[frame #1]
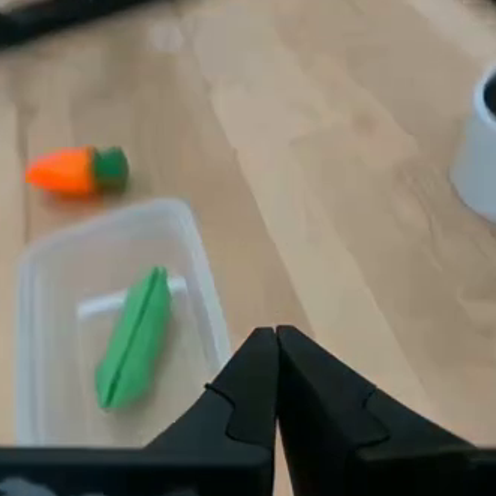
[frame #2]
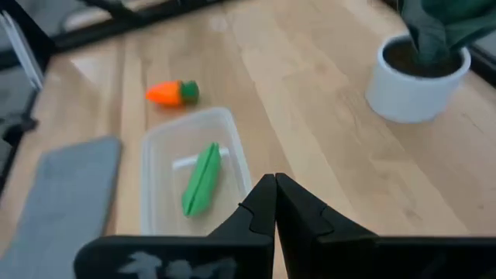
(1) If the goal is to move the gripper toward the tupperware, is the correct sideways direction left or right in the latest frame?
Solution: left
